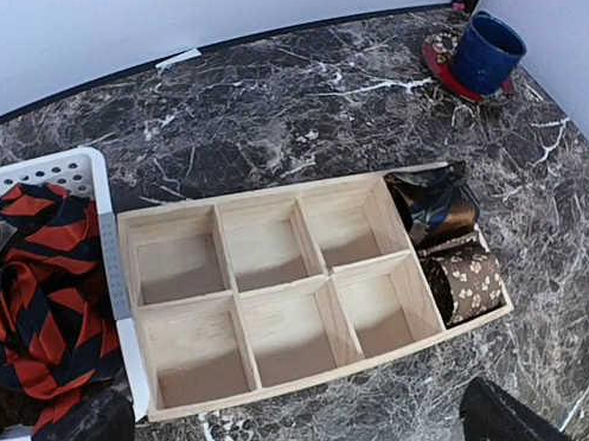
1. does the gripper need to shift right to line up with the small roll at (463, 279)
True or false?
true
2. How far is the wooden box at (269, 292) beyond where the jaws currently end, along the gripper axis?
19.0 cm ahead.
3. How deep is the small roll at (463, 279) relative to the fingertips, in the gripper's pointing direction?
About 19.1 cm.
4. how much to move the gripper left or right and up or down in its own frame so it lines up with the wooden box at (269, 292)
The gripper should go 1.9 cm to the left and 10.5 cm down.
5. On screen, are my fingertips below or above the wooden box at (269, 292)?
In the picture, the fingertips are below the wooden box at (269, 292).
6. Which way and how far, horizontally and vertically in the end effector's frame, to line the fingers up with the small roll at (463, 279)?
The in-plane displacement from the gripper axis to the small roll at (463, 279) amounts to 13.8 cm to the right and 9.7 cm down.
